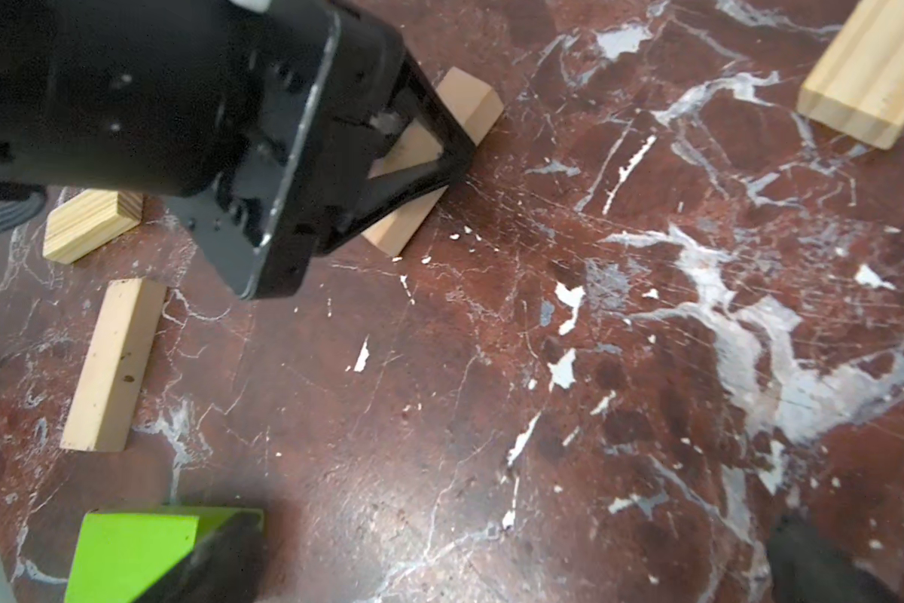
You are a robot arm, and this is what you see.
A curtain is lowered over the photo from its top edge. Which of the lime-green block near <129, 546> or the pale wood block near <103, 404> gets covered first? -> the pale wood block
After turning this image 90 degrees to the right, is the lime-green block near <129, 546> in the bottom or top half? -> top
